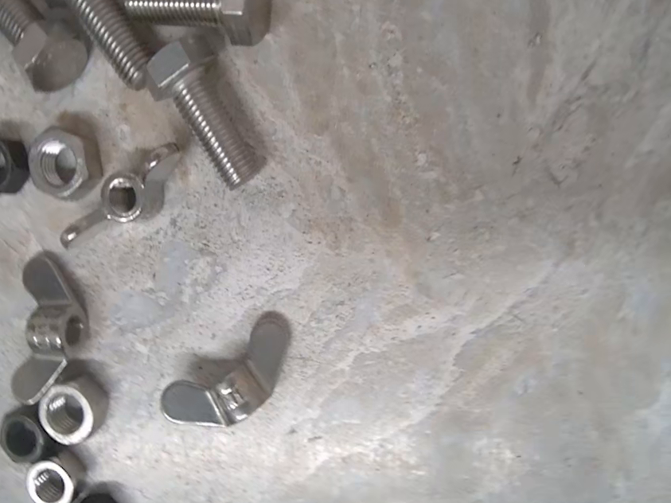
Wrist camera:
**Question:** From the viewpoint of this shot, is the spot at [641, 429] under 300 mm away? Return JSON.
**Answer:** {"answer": true}

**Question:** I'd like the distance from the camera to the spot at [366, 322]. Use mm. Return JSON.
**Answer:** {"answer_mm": 208}

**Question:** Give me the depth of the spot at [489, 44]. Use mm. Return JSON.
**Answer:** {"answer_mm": 196}

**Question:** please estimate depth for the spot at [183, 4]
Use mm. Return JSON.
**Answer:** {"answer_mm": 191}

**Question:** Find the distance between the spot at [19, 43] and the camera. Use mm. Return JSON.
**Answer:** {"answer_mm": 188}

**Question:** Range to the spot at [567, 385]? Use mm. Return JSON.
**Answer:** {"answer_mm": 203}

